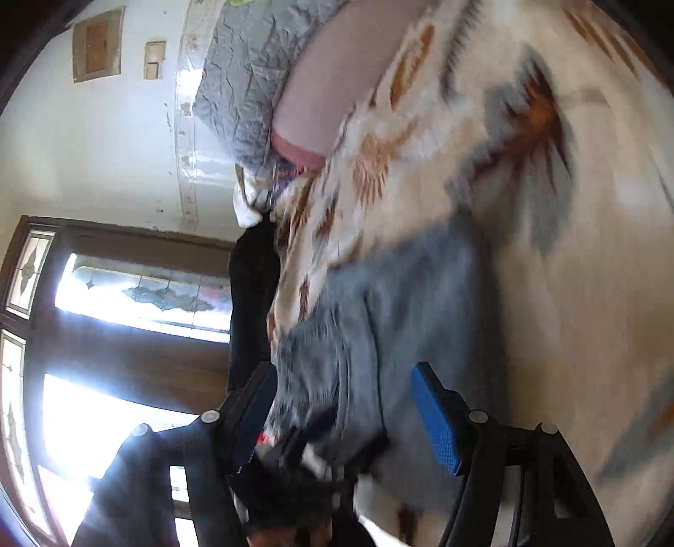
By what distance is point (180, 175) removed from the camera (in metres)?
0.954

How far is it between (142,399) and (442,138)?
1.483m

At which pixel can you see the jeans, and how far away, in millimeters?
(400, 303), 189 millimeters

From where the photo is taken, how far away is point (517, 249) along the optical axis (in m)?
0.112

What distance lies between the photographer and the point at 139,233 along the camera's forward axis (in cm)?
114.8

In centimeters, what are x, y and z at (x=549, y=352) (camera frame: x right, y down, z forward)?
(9.3, 2.6, 8.6)

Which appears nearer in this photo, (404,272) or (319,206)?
(404,272)

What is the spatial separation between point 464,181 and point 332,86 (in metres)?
0.452

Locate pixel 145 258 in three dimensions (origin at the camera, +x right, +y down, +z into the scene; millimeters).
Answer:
(-1110, -207, 1145)

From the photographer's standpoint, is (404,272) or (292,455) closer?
(404,272)

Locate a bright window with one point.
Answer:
[139,294]

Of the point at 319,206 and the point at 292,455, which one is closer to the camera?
the point at 292,455

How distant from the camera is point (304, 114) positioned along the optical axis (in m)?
0.497

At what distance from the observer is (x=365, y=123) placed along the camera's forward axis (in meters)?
0.353

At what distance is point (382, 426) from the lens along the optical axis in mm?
178

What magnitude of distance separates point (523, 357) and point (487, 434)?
58 mm

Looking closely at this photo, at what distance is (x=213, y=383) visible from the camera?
115.4cm

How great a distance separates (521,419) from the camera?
0.091 metres

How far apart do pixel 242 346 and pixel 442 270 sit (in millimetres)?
720
